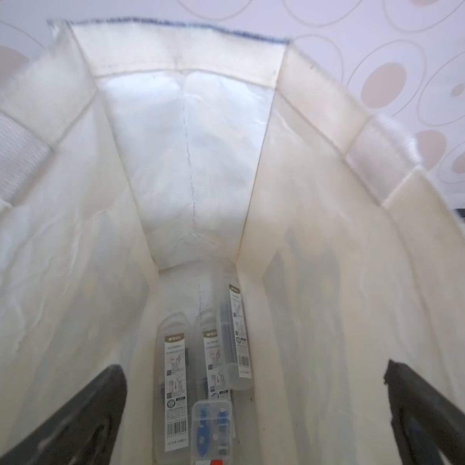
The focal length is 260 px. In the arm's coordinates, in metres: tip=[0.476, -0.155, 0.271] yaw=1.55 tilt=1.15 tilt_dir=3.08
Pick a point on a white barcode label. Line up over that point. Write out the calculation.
White barcode label: at (236, 302)
Spot straight below the gripper: (235, 431)
Gap right in the image ≈ -0.006 m
Gap up in the image ≈ 0.133 m
Image right, in the arm's axes = (cos(yaw), sin(yaw)) = (cos(1.55), sin(1.55)) = (0.021, 1.000)
Image up, in the arm's axes = (-sin(yaw), cos(yaw)) = (-1.000, 0.021)
Move = gap right · image right + gap up · image up = -0.006 · (0.021, 1.000) + 0.133 · (-1.000, 0.021) = (-0.133, -0.003) m
Target = tip + move = (0.476, -0.155) + (-0.133, -0.003) = (0.343, -0.158) m
Length of the move = √((-0.133)² + (-0.003)²) = 0.133 m
Lined up to begin with (within 0.02 m)? 0.133 ≥ 0.02, so no
